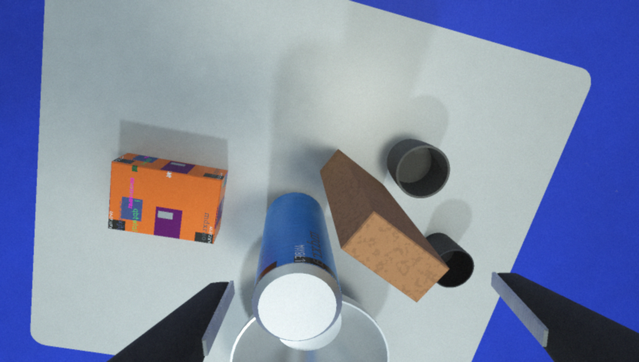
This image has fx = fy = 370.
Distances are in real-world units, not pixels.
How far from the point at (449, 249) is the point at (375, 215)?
Roughly 166 mm
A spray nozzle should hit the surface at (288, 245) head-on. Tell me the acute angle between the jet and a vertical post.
Roughly 90 degrees
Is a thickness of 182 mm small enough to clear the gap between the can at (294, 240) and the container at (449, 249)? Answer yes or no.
No
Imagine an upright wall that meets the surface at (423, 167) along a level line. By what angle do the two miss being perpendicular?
Roughly 0 degrees
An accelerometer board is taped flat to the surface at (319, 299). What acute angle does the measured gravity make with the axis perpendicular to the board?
Roughly 0 degrees
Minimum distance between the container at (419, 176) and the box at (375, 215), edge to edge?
Roughly 9 mm
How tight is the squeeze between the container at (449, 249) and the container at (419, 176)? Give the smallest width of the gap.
Roughly 53 mm
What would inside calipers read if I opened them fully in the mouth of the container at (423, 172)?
Roughly 40 mm
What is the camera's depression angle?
Roughly 73 degrees
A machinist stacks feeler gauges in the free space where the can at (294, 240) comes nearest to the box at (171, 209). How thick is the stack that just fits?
Roughly 39 mm
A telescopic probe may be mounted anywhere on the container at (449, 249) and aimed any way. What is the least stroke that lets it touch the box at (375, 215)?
Roughly 66 mm
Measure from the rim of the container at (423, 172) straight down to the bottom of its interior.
Roughly 33 mm
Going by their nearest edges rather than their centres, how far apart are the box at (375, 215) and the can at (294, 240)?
Roughly 22 mm
